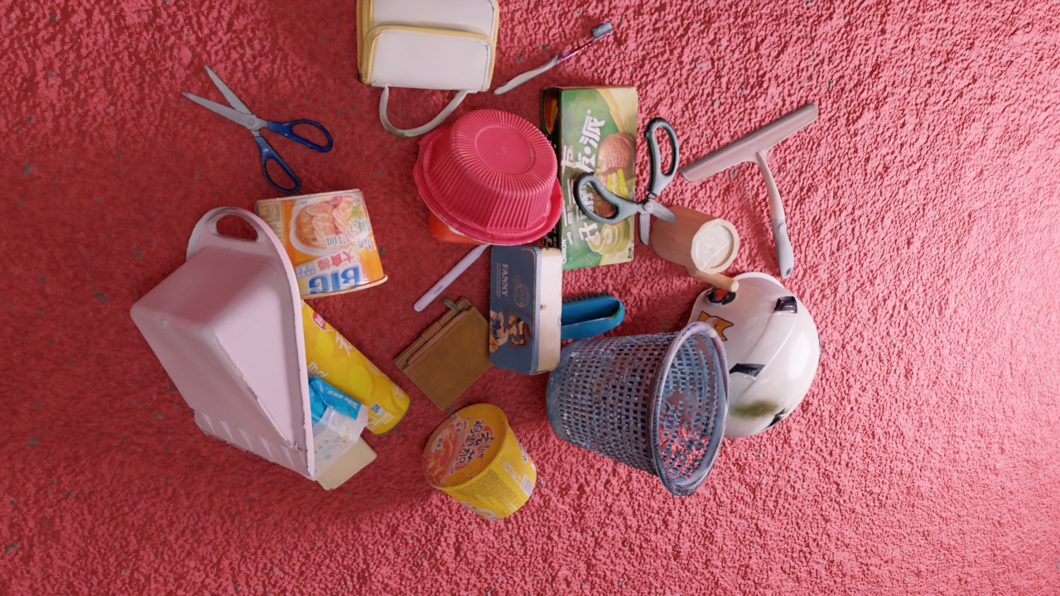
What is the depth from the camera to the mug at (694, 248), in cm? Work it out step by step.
Edges: (651, 228), (736, 256)
Actual size parallel to the image plane ~ 12.9 cm
Apparent size = sqrt((736 - 651)**2 + (256 - 228)**2) = 89 px
Focal length ~ 760 px
Distance = focal length * actual size / apparent size = 760 * 12.9 / 89 = 110.2 cm
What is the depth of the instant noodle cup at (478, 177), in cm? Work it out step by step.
Edges: (413, 175), (557, 175)
Actual size parallel to the image plane ~ 17.3 cm
Apparent size = 557 - 413 = 144 px
Distance = focal length * actual size / apparent size = 760 * 17.3 / 144 = 91.3 cm
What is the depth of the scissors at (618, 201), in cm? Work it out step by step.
Edges: (579, 209), (676, 134)
Actual size parallel to the image plane ~ 16.2 cm
Apparent size = sqrt((676 - 579)**2 + (209 - 134)**2) = 123 px
Distance = focal length * actual size / apparent size = 760 * 16.2 / 123 = 100.1 cm
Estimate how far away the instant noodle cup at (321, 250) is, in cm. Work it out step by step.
Edges: (306, 194), (336, 295)
Actual size parallel to the image plane ~ 12.2 cm
Apparent size = sqrt((336 - 306)**2 + (295 - 194)**2) = 105 px
Distance = focal length * actual size / apparent size = 760 * 12.2 / 105 = 88.3 cm
